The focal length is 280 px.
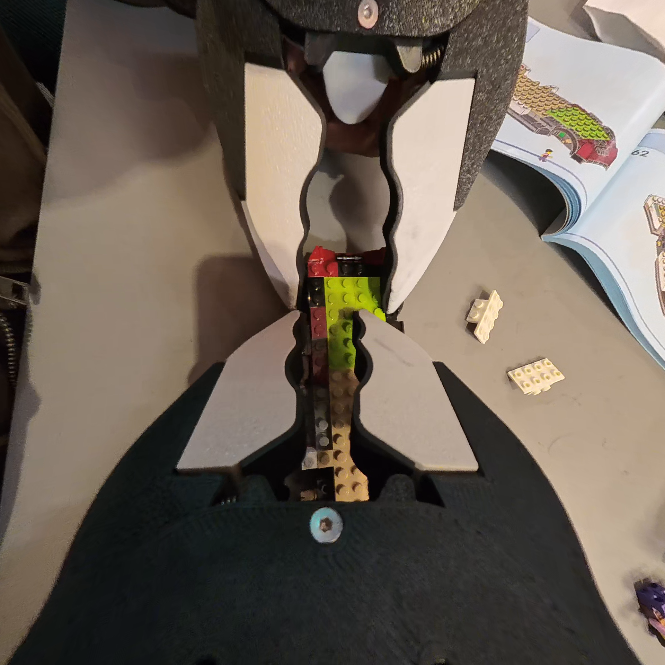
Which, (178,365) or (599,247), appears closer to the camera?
(178,365)

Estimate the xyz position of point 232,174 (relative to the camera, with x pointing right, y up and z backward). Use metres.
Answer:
(-0.037, 0.059, -0.103)

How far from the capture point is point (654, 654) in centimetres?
18.4

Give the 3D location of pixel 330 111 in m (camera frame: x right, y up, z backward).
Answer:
(-0.001, 0.096, -0.122)

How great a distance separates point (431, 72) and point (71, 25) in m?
0.211

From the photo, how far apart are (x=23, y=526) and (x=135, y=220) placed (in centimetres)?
16.1

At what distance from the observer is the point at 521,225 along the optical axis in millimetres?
198

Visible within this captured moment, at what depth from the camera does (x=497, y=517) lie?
0.179 ft

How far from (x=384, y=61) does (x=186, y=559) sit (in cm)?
14.8

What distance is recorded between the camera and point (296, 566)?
0.148ft

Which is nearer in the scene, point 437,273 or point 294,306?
point 294,306

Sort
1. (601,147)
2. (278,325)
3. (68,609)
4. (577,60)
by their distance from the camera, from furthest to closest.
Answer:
(577,60), (601,147), (278,325), (68,609)

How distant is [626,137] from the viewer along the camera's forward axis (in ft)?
0.579

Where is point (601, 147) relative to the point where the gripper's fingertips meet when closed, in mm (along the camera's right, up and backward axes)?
(164, 103, -25)

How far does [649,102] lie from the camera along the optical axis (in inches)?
7.17

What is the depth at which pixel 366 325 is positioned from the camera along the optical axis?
11.4 centimetres

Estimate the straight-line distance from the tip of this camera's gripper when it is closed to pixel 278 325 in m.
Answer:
0.038

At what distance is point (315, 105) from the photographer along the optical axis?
0.093 meters

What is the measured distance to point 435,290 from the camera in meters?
0.182

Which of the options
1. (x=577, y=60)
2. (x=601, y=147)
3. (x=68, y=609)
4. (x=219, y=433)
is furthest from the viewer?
(x=577, y=60)

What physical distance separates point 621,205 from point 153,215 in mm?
300

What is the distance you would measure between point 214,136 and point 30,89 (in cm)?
9.4

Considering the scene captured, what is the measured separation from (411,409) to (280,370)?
1.66 inches

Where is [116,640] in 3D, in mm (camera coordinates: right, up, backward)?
(-29, -42, -38)

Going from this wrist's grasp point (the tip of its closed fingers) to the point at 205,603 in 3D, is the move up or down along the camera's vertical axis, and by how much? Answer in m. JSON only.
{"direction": "down", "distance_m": 0.049}

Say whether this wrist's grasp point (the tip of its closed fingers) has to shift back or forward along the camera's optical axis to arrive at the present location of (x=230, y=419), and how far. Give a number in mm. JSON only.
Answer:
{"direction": "back", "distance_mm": 70}

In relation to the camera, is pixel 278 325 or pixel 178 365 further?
pixel 178 365
